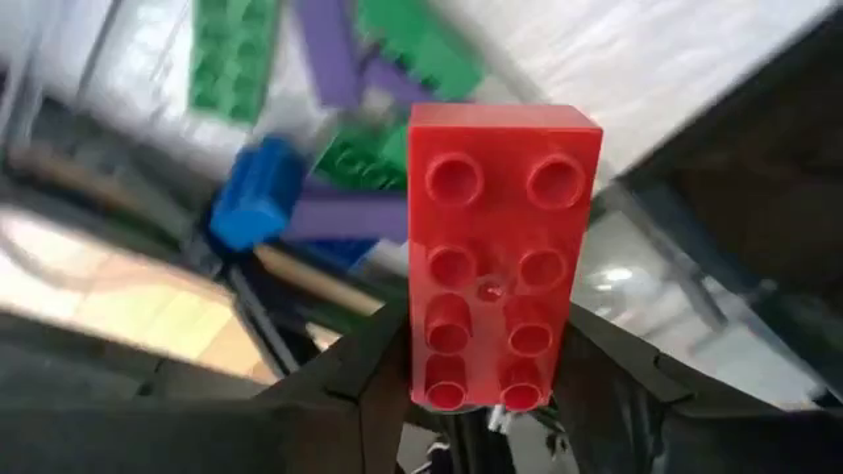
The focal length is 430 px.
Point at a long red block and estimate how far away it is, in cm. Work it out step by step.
Pixel: (498, 257)
Edges: (409, 256), (577, 259)
Size in pixels = √((577 − 409)² + (259 − 256)²) = 168 px
Real size ≈ 3.0 cm
Distance from the camera = focal length × real size ÷ size in pixels = 430 × 3.0 ÷ 168 = 7.7 cm
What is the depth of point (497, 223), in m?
0.074
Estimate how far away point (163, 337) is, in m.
0.356
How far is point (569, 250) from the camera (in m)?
0.076
